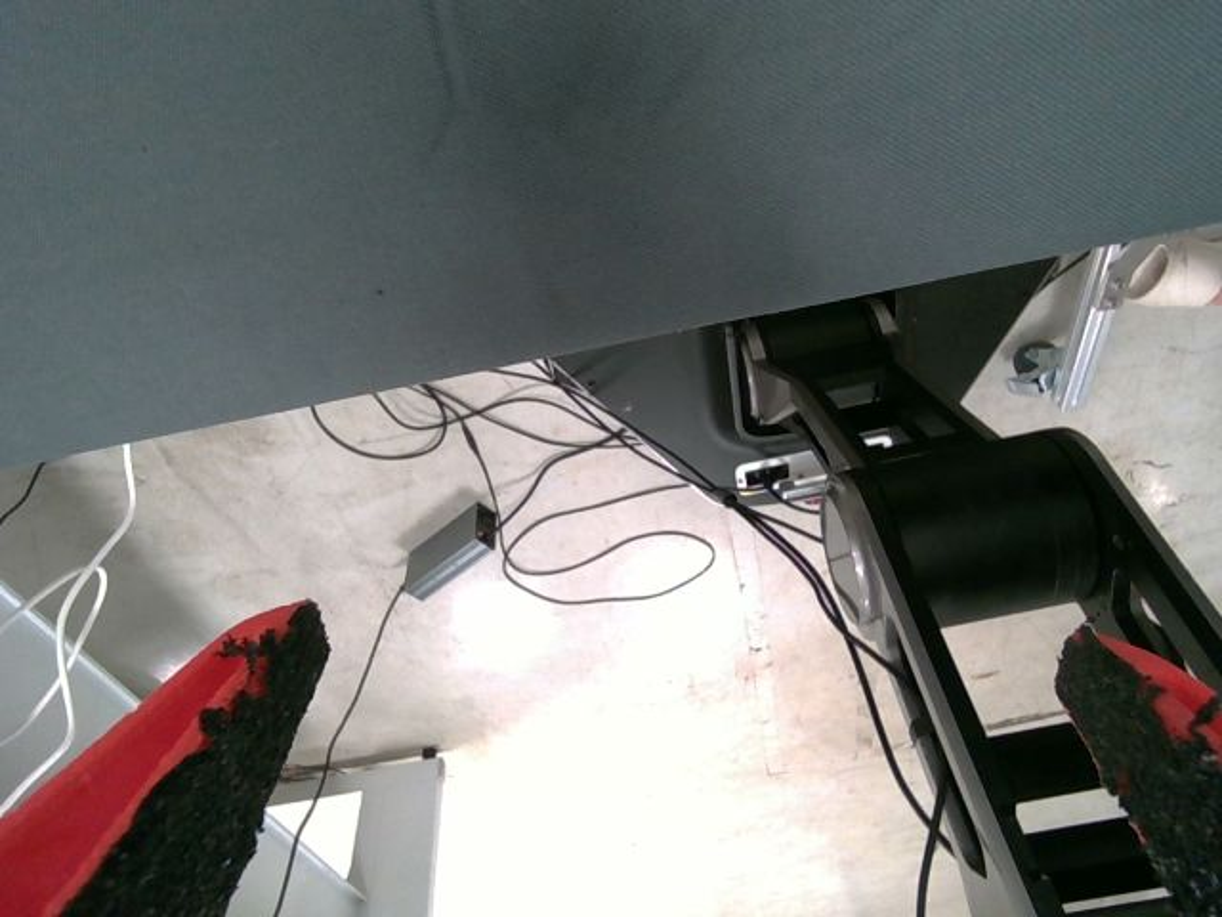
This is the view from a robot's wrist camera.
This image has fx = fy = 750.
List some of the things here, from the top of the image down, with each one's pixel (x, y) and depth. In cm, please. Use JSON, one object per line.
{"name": "gray fabric panel", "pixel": [210, 213], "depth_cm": 16.7}
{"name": "metal profile bar", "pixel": [1102, 287], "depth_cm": 111.0}
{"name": "gray power adapter", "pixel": [468, 537], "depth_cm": 134.2}

